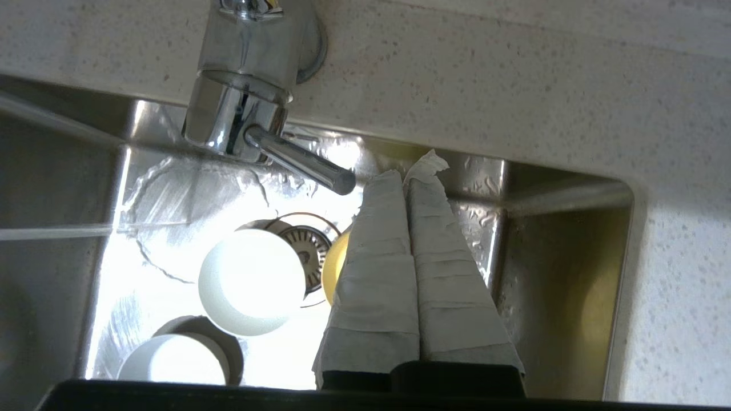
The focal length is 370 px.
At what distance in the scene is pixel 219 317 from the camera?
1.384 feet

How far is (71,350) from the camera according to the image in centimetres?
42.9

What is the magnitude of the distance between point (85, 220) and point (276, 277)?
0.231 metres

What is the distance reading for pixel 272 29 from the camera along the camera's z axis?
0.566 ft

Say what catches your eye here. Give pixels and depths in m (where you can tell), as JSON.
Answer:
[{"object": "drain strainer", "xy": [309, 252], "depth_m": 0.448}, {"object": "faucet lever", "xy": [302, 163]}, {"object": "white bowl", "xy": [250, 282], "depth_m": 0.444}, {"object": "yellow bowl", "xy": [334, 265]}]

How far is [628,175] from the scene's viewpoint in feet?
0.807

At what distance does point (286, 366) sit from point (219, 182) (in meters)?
0.241

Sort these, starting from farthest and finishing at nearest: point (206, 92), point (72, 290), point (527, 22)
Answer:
point (72, 290) → point (527, 22) → point (206, 92)

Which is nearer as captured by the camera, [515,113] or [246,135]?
[246,135]

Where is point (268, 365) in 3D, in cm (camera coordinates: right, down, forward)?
(-12.2, 19.7, 45.3)

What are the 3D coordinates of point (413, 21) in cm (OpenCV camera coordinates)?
(3.1, -12.3, 24.5)

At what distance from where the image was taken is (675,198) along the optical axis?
0.245 metres

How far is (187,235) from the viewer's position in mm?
455

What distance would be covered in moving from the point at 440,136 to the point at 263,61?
4.83 inches

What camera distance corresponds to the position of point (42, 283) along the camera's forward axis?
38.4 cm

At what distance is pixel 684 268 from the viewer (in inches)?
9.59

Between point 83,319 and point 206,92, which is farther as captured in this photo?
point 83,319

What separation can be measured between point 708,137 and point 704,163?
1.8 cm
